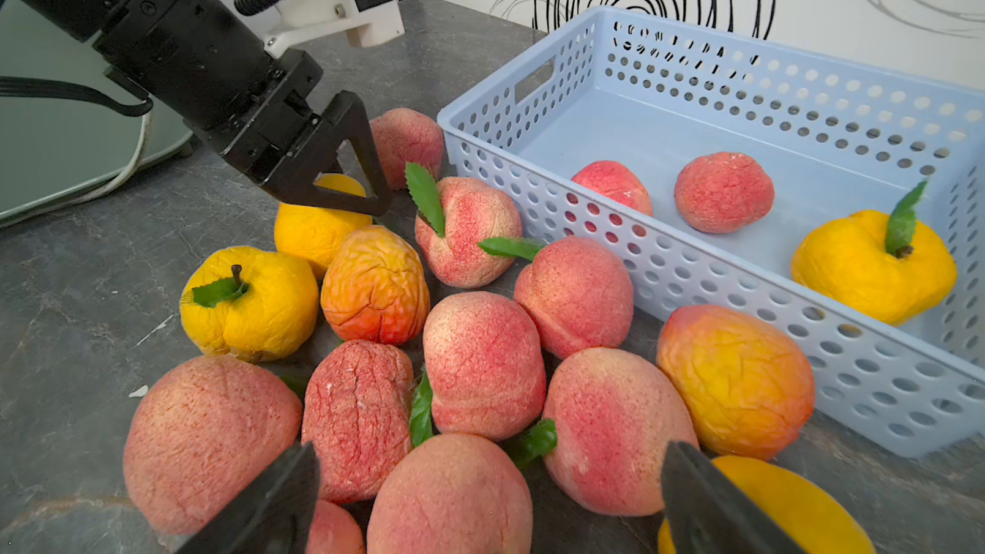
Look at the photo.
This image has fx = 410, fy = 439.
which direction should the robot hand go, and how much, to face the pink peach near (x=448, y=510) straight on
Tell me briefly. Just 1.6 cm to the left and 6.7 cm down.
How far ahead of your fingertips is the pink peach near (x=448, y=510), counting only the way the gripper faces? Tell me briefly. 3.0 cm.
